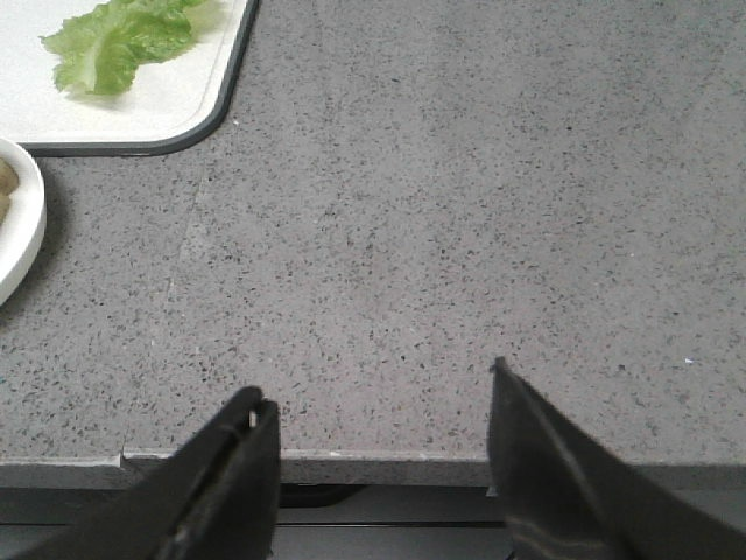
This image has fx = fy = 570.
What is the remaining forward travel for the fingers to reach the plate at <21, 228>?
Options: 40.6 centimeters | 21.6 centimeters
21.6 centimeters
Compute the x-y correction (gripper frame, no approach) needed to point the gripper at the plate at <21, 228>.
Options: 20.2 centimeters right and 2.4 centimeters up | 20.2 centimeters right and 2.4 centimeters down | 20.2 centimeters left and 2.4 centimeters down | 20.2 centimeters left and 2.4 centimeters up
20.2 centimeters left and 2.4 centimeters down
